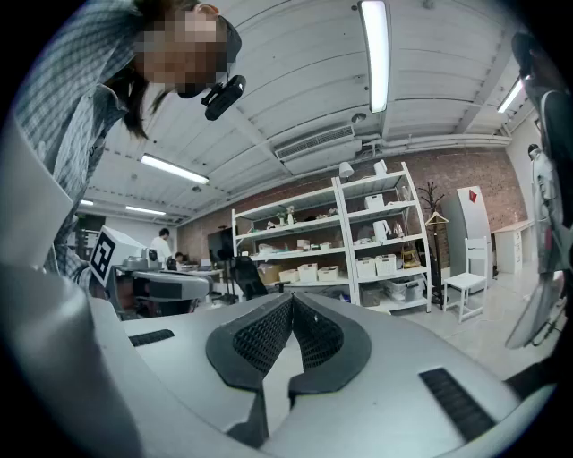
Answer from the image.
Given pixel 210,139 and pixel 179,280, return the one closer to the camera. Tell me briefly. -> Pixel 179,280 is closer to the camera.
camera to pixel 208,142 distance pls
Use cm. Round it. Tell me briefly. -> It's 179 centimetres away.
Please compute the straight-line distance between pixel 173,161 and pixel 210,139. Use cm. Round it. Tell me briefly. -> About 101 centimetres.
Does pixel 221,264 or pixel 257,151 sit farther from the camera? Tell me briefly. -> Pixel 221,264.
